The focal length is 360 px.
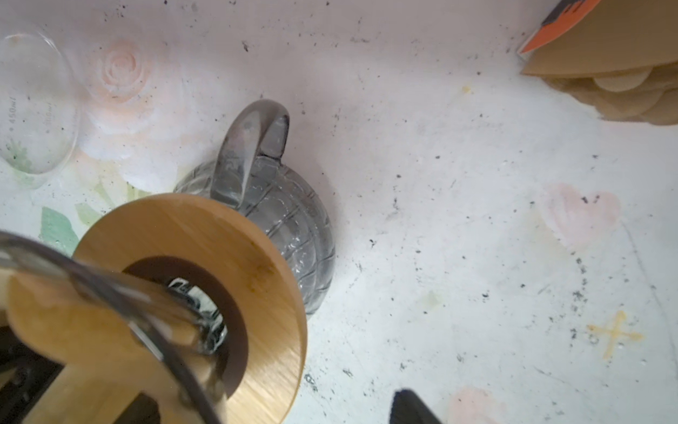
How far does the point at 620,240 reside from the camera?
0.734ft

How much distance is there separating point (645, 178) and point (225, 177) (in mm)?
214

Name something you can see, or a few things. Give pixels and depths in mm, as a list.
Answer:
- dripper [249, 265]: 122 mm

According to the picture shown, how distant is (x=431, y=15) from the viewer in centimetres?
20.6

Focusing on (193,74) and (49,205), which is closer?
(193,74)

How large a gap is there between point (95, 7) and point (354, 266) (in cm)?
23.2

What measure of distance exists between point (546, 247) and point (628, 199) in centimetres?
4.4

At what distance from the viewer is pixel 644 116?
0.181m

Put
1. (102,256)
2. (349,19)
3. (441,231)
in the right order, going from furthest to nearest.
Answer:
(441,231), (349,19), (102,256)

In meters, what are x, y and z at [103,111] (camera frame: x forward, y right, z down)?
(0.225, -0.163, -0.065)

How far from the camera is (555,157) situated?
217 millimetres

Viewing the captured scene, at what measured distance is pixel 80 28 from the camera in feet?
0.704

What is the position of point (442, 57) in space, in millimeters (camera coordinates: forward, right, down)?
(209, 54, -79)

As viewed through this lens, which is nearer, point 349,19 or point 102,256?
point 102,256

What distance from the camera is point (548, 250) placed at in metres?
0.227

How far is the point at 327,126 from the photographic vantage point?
21.9 cm

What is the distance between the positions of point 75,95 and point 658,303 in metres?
0.368

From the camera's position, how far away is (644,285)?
228 millimetres
